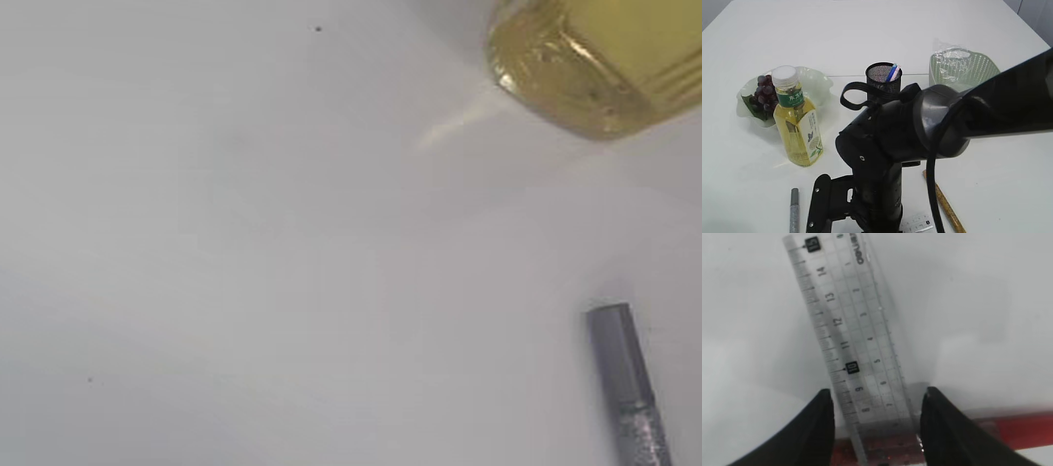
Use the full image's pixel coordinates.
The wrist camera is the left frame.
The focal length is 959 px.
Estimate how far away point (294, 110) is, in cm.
28.1
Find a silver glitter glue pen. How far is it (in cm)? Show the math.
Position in the image: (642, 441)
Edges: (616, 461), (668, 447)
Size in the image = sqrt((668 - 616)**2 + (461 - 447)**2) = 54 px
Actual size ~ 1.6 cm
Depth = focal length * actual size / size in the image = 959 * 1.6 / 54 = 28.4 cm
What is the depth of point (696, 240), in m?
0.309
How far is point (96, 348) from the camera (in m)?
0.265
